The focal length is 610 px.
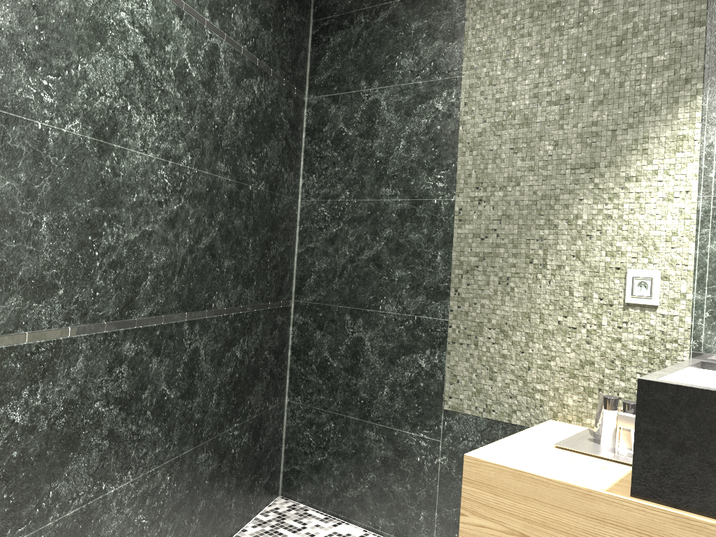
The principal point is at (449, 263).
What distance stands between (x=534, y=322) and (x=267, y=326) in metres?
1.37

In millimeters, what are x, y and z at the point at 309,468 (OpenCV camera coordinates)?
(-744, 1085, 3235)

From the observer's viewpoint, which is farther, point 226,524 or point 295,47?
point 295,47

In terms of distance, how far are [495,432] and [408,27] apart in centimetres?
194

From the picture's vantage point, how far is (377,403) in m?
2.99

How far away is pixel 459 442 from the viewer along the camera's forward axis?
271cm

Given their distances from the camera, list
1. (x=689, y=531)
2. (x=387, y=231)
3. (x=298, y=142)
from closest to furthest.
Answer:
(x=689, y=531) < (x=387, y=231) < (x=298, y=142)

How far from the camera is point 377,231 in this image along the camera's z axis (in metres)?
3.03

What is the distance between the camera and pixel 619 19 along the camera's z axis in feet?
7.78

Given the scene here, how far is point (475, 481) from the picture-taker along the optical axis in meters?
1.91

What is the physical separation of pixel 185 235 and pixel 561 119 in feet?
5.04

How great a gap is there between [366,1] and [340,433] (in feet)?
7.28

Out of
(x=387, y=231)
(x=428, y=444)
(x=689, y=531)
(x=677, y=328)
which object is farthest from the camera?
(x=387, y=231)

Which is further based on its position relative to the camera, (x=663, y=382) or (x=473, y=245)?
(x=473, y=245)

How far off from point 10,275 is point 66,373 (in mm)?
350

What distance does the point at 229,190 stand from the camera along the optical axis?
2595mm

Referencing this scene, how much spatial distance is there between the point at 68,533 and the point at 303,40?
98.5 inches

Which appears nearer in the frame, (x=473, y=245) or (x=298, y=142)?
(x=473, y=245)

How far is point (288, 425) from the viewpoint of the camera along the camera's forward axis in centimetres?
334

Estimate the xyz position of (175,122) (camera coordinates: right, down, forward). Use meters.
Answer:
(-0.98, -0.50, 2.18)

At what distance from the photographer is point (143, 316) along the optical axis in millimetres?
2072

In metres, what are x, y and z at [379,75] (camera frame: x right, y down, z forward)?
(-0.35, -0.95, 3.06)

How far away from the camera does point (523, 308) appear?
2.56 metres
